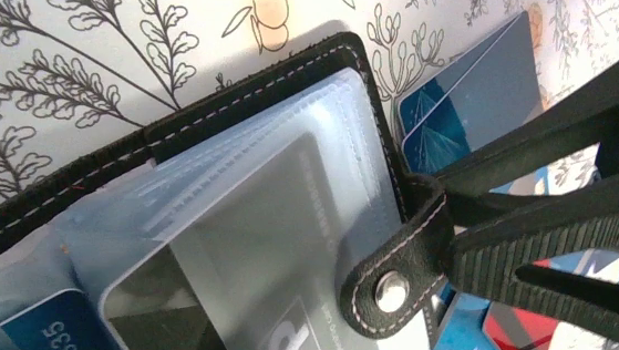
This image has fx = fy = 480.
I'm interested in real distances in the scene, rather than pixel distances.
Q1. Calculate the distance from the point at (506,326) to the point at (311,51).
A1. 14.9 cm.

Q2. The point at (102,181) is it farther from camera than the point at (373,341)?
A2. Nope.

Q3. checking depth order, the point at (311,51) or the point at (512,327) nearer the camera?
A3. The point at (311,51).

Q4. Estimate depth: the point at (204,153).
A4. 9.1 cm.

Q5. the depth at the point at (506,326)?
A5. 19.5 cm.

